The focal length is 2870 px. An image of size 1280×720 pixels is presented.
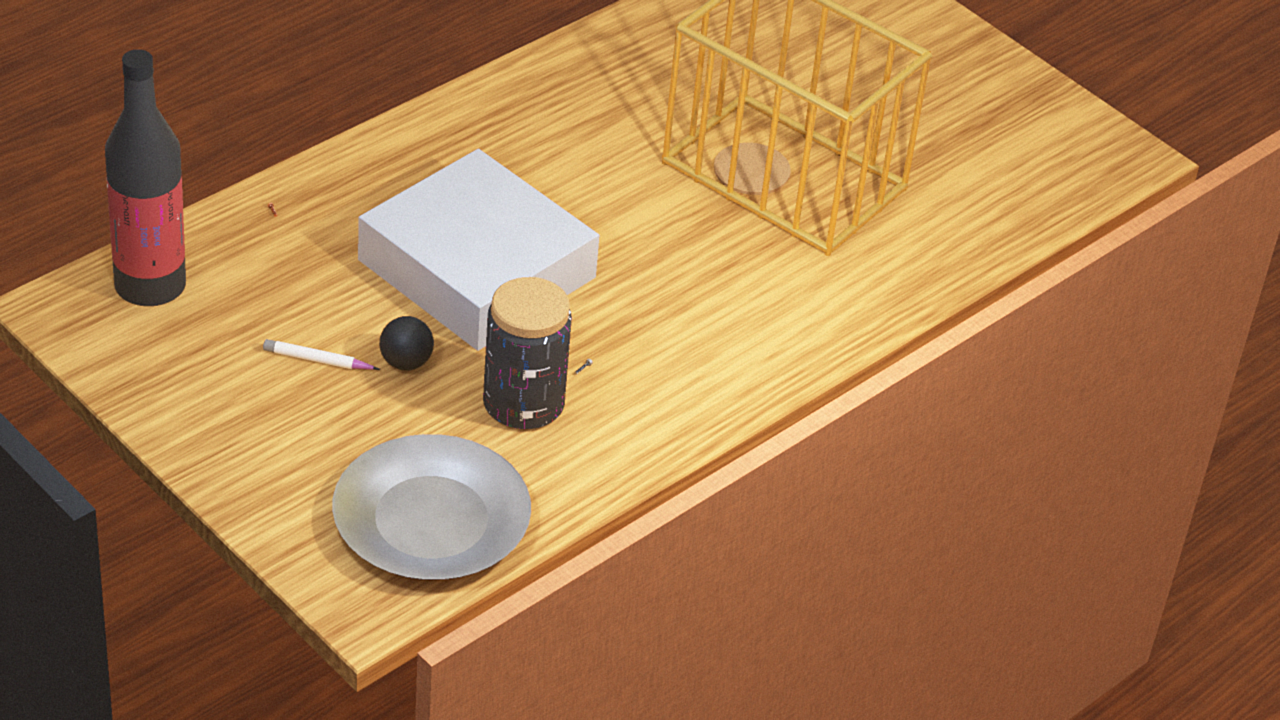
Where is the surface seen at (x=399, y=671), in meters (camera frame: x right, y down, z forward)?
(-0.311, 0.403, 3.716)

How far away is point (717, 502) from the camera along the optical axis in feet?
8.966

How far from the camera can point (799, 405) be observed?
2998 millimetres

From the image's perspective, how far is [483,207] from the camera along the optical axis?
308.9 cm

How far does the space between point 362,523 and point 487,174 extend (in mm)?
490

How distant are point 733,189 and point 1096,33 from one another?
5.764ft

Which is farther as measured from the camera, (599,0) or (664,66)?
(599,0)

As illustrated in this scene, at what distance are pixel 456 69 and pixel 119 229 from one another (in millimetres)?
1710

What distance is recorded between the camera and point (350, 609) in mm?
2749

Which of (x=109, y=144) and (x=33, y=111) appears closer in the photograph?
(x=109, y=144)

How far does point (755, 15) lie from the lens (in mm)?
3262

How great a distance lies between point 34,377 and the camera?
13.290 feet

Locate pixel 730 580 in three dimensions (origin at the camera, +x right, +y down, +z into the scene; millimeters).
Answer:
(90, 219, 2845)

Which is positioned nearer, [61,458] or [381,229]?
[381,229]

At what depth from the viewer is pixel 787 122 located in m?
3.318

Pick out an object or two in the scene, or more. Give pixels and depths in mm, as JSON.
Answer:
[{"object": "jar", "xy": [527, 353], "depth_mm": 2859}, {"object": "coaster", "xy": [752, 168], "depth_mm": 3263}]

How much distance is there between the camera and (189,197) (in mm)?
4352

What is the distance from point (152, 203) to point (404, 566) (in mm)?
477
